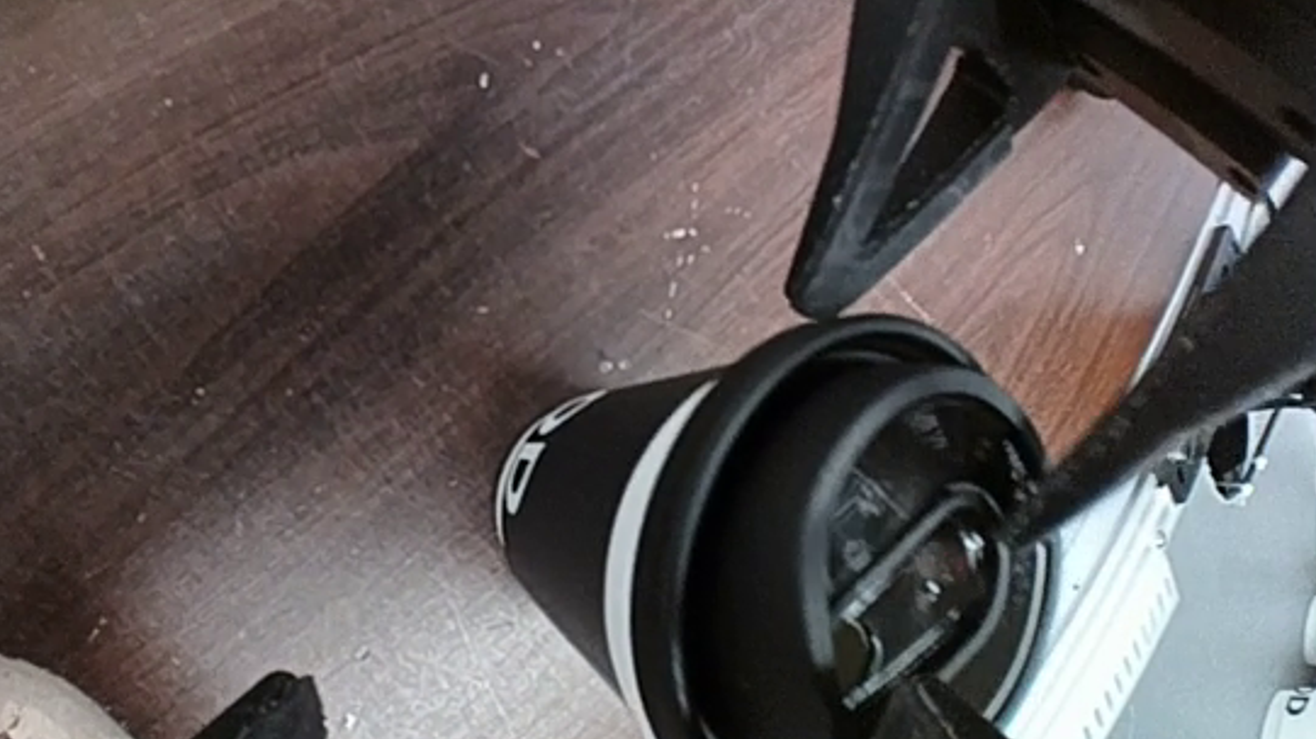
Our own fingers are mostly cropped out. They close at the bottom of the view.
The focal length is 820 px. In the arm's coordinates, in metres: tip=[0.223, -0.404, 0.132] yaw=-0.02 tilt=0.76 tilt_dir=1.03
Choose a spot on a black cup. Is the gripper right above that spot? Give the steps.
Black cup: pixel (760, 540)
Going straight down, the gripper lands at: (406, 594)
Error right in the image: about 0.019 m
Error up in the image: about 0.024 m
Image right, in the arm's axes = (cos(yaw), sin(yaw)) = (cos(-0.02), sin(-0.02)) = (1.000, -0.020)
Image up, in the arm's axes = (-sin(yaw), cos(yaw)) = (0.020, 1.000)
Move = error right * image right + error up * image up = 0.019 * (1.000, -0.020) + 0.024 * (0.020, 1.000) = (0.019, 0.024) m
Target = tip + move = (0.223, -0.404) + (0.019, 0.024) = (0.242, -0.380) m
Distance to move = sqrt(0.019^2 + 0.024^2) = 0.031 m
Lined up (within 0.02 m)? 0.031 >= 0.02, so no
